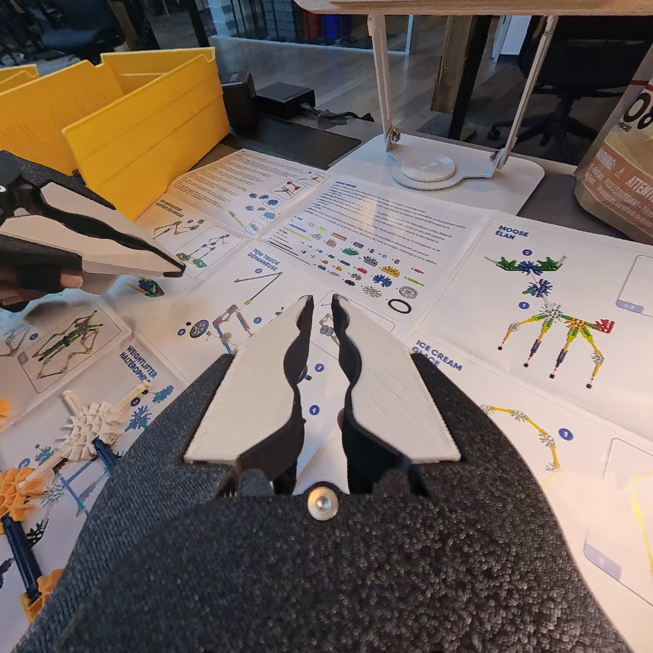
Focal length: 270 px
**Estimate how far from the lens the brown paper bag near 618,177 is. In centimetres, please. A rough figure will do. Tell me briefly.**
The estimated depth of the brown paper bag near 618,177 from the camera is 24 centimetres.

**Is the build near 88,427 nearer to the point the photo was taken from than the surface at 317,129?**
Yes.

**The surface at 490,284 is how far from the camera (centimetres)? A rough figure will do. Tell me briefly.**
The z-distance from the camera to the surface at 490,284 is 22 centimetres.

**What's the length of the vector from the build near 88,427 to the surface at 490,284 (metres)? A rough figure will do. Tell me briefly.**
The Euclidean distance from the build near 88,427 to the surface at 490,284 measures 0.32 metres.

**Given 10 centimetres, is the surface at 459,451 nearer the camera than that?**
Yes.

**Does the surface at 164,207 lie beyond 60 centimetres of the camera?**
No.

